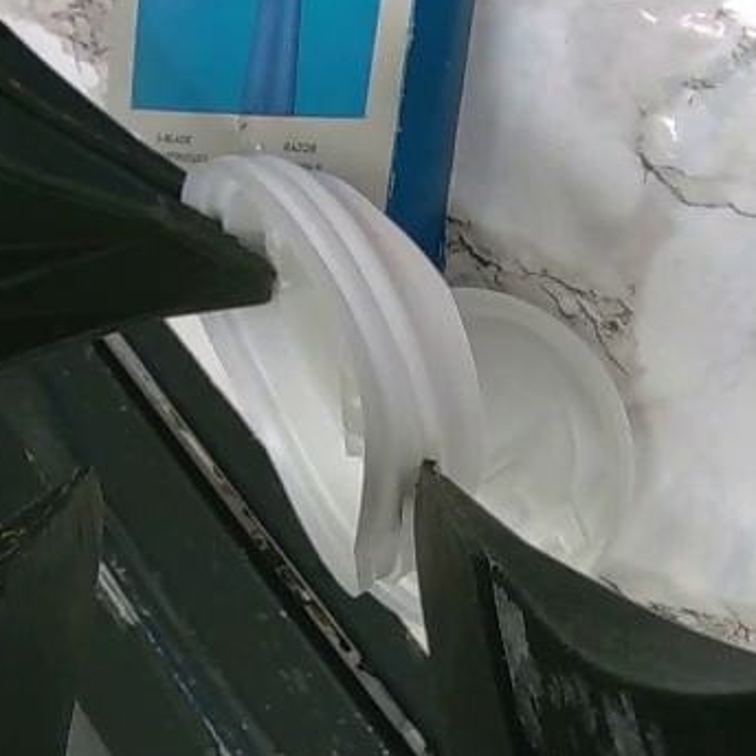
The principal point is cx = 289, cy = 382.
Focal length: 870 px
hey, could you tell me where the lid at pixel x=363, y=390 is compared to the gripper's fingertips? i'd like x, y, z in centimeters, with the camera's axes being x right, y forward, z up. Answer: 1.9, 0.5, 1.8
